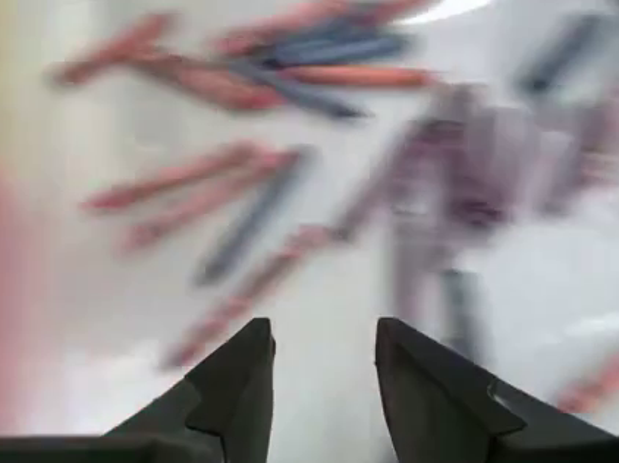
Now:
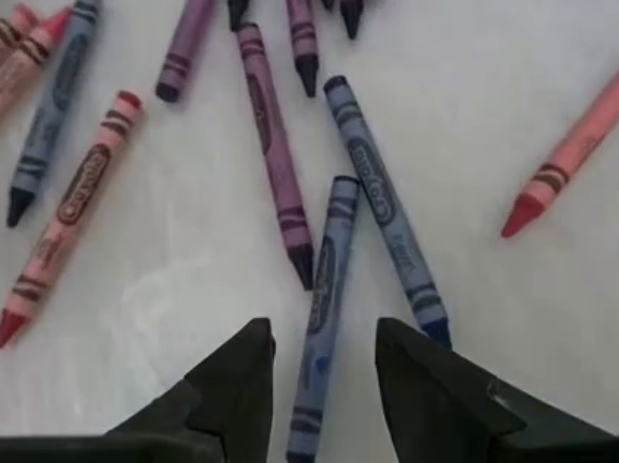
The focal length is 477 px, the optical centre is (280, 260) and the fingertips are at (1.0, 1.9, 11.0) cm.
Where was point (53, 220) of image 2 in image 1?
[232, 293]
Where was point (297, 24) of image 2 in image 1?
[438, 225]
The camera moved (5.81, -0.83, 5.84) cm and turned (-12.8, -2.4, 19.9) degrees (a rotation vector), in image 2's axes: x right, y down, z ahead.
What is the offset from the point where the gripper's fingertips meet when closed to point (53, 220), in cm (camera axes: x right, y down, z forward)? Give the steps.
Same point in image 1: (232, 293)
Lens distortion: small
Without the rotation = (232, 293) rotated by (12.8, 2.4, -19.9) degrees = (247, 199)
Shift in x = 247 - 53 = 194 px
Pixels from centre = 247 - 280 = -33 px
Depth = (focal length × move right - pixels from centre × move ahead) / shift = (477 × 5.81 - (-33) × 5.84) / 194 = (2771.37 - (-192.72)) / 194 = 2964.09 / 194 = 15.3 cm
Right of the camera = (x - centre x) × depth / focal length = (53 - 280) × 15.3 / 477 = -7.3 cm
Down from the camera = (y - centre y) × depth / focal length = (220 - 260) × 15.3 / 477 = -1.3 cm
Offset = (right, down, depth) - fingertips = (-7.3, -1.3, 15.3) - (1.0, 1.9, 11.0) = (-8.3, -3.2, 4.3) cm
Would the fingertips close on that exact spot? no
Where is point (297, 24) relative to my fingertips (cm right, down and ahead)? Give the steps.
Same point in image 1: (438, 225)
Lens distortion: small
Without the rotation = (438, 225) rotated by (12.8, 2.4, -19.9) degrees = (428, 55)
Shift in x = 428 - 297 = 131 px
Pixels from centre = 428 - 280 = 148 px
Depth = (focal length × move right - pixels from centre × move ahead) / shift = (477 × 5.81 - 148 × 5.84) / 131 = (2771.37 - 864.32) / 131 = 1907.05 / 131 = 14.6 cm
Right of the camera = (x - centre x) × depth / focal length = (297 - 280) × 14.6 / 477 = 0.5 cm
Down from the camera = (y - centre y) × depth / focal length = (24 - 260) × 14.6 / 477 = -7.2 cm
Offset = (right, down, depth) - fingertips = (0.5, -7.2, 14.6) - (1.0, 1.9, 11.0) = (-0.5, -9.1, 3.6) cm
Would the fingertips close on that exact spot? no
